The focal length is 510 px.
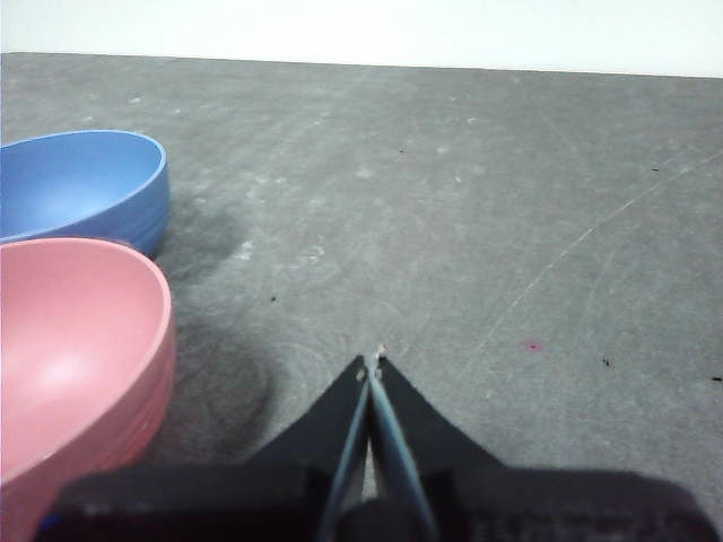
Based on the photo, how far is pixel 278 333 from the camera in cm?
30.4

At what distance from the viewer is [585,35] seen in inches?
26.69

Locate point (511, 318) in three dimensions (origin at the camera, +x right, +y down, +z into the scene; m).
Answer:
(0.084, 0.030, 0.305)

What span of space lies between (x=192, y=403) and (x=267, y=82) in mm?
559

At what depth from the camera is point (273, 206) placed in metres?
0.429

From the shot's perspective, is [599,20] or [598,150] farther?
[599,20]

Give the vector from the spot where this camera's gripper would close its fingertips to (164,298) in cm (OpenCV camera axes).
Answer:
(-8.4, -1.4, 7.5)

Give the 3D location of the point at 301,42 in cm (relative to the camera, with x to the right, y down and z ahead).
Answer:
(-10.7, -35.0, 78.6)

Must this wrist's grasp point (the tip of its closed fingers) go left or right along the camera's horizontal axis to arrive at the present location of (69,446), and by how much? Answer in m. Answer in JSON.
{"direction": "left", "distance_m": 0.088}

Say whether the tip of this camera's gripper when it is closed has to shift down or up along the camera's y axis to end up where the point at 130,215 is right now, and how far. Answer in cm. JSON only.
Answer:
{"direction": "up", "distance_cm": 5.7}

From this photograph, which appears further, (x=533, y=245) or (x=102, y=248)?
(x=533, y=245)

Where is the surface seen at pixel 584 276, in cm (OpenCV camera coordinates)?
(14.0, 0.4, 33.5)

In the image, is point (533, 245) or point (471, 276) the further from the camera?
point (533, 245)

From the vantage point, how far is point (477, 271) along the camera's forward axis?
1.128 ft

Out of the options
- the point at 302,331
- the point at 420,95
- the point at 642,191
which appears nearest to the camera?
the point at 302,331

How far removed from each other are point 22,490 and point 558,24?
74.8 cm

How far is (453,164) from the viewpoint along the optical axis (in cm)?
48.0

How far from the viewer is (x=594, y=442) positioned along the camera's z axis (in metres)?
0.236

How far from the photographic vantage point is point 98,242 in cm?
25.0

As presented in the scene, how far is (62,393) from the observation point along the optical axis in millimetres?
261

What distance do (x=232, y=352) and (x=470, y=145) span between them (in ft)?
1.093

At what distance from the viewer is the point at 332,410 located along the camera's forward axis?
0.319 feet

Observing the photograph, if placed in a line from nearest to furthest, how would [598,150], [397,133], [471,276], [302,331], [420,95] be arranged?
[302,331], [471,276], [598,150], [397,133], [420,95]

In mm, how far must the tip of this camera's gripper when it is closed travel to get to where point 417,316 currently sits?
180

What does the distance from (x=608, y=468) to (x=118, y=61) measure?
0.916m

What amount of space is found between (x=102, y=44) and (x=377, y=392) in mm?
990

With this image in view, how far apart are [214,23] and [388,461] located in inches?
33.97
